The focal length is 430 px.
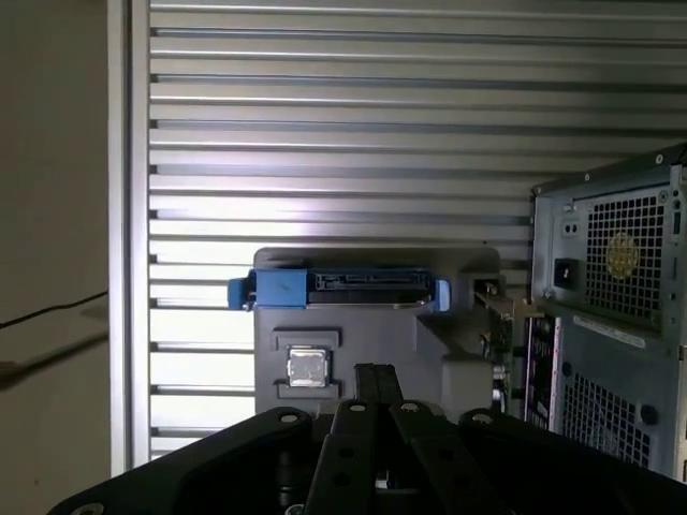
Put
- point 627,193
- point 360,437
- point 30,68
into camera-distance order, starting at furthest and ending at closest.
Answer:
point 30,68 → point 627,193 → point 360,437

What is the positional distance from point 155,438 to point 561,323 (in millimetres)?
362

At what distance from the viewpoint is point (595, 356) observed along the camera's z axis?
27.6 cm

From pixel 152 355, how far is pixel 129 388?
0.04m

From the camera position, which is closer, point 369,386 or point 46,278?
point 369,386

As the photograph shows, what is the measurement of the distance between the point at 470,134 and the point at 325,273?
22.3 centimetres

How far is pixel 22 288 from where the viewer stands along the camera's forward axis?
3.821ft

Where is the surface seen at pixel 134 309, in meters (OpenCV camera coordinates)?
(-0.187, 0.042, 0.377)

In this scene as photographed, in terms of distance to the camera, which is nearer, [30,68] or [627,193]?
[627,193]

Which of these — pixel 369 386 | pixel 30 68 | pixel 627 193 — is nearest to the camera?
pixel 369 386

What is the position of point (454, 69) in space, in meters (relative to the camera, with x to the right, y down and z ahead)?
(0.096, -0.169, 0.369)

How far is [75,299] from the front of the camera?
1167 millimetres

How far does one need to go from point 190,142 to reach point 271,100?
80 mm

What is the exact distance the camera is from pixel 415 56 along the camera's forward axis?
1.206 ft

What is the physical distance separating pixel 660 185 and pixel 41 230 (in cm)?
137.2

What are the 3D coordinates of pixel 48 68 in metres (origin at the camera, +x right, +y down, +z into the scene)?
(-0.804, -0.530, 1.142)

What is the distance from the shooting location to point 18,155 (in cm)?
115.0

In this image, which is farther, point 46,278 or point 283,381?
point 46,278

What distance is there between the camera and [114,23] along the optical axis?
36.3 centimetres

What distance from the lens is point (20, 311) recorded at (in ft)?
3.83

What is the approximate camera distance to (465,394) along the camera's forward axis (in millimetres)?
237

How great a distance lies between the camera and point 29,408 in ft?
3.86

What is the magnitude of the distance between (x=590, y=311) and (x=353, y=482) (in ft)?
0.93
